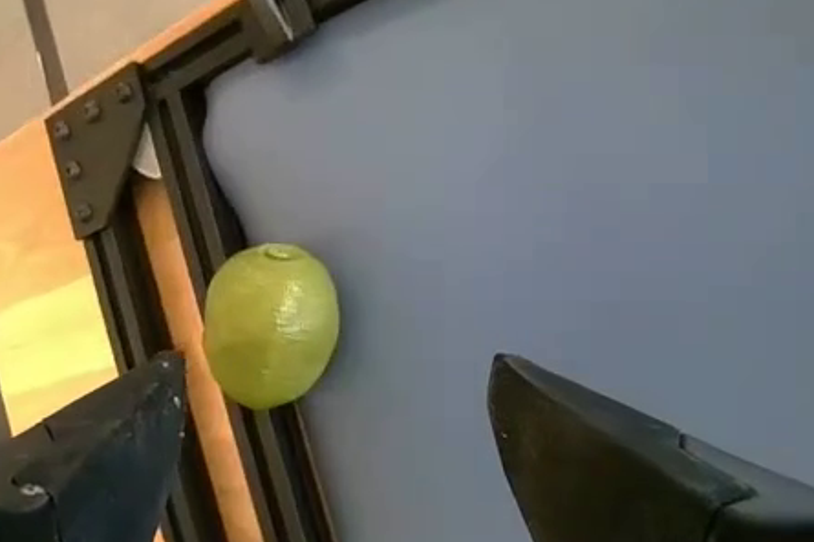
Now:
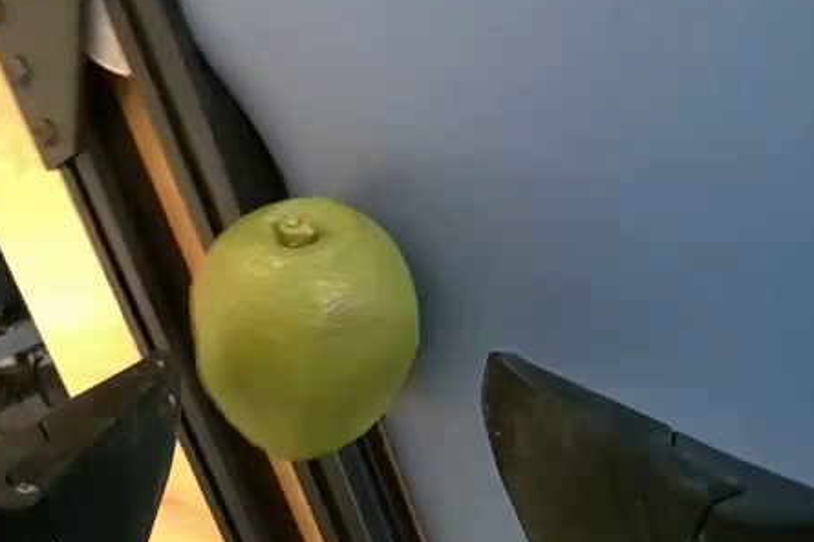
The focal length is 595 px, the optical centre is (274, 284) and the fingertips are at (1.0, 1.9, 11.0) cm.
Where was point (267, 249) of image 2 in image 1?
[254, 268]
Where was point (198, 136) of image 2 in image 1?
[203, 215]
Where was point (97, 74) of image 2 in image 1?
[131, 177]
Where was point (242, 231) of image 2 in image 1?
[237, 261]
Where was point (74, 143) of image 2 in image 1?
[105, 220]
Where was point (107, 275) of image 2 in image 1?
[104, 318]
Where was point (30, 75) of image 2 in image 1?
[81, 174]
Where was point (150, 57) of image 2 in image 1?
[179, 167]
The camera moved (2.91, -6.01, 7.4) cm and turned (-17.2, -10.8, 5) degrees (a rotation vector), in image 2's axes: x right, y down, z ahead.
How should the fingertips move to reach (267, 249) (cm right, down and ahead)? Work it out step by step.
In image 1: (254, 268)
Lens distortion: small
With the camera's turn undone = (254, 268) rotated by (17.2, 10.8, -5) degrees = (360, 77)
Disparity in y = 77 - 249 = -172 px
Pixels from centre = 77 - 284 = -207 px
Depth = (focal length * move down - pixels from centre * move ahead) / disparity = (595 * (-6.01) - (-207) * 7.4) / (-172) = (-3575.95 - (-1531.8)) / (-172) = -2044.15 / (-172) = 11.9 cm
Right of the camera = (x - centre x) * depth / focal length = (267 - 274) * 11.9 / 595 = -0.1 cm
Down from the camera = (y - centre y) * depth / focal length = (249 - 284) * 11.9 / 595 = -0.7 cm
From the fingertips = (right, down, depth) - fingertips = (-0.1, -0.7, 11.9) - (1.0, 1.9, 11.0) = (-1.1, -2.6, 0.9) cm
If I closed now, would that point be between the fingertips? no
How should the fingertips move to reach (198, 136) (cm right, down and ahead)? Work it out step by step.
In image 1: (203, 215)
Lens distortion: small
With the camera's turn undone = (203, 215) rotated by (17.2, 10.8, -5) degrees = (301, 24)
Disparity in y = 24 - 136 = -112 px
Pixels from centre = 24 - 284 = -260 px
Depth = (focal length * move down - pixels from centre * move ahead) / disparity = (595 * (-6.01) - (-260) * 7.4) / (-112) = (-3575.95 - (-1924)) / (-112) = -1651.95 / (-112) = 14.7 cm
Right of the camera = (x - centre x) * depth / focal length = (198 - 274) * 14.7 / 595 = -1.9 cm
Down from the camera = (y - centre y) * depth / focal length = (136 - 284) * 14.7 / 595 = -3.7 cm
From the fingertips = (right, down, depth) - fingertips = (-1.9, -3.7, 14.7) - (1.0, 1.9, 11.0) = (-2.9, -5.6, 3.7) cm
If I closed now, would that point be between the fingertips? no
